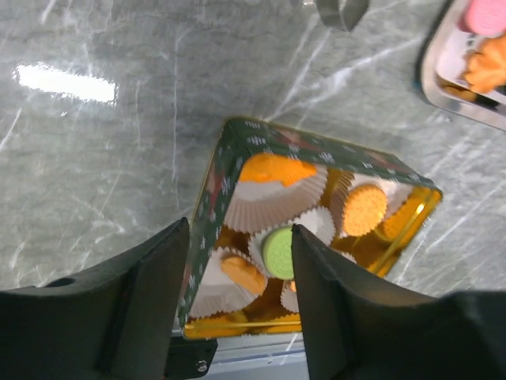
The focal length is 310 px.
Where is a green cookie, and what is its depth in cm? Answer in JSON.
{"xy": [279, 252], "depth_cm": 25.8}
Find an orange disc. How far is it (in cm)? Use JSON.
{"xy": [364, 209], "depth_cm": 26.8}
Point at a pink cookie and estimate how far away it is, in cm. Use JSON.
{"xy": [484, 16], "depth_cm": 20.8}
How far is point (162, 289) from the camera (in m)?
0.11
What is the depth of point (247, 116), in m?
0.21
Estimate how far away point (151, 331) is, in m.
0.10
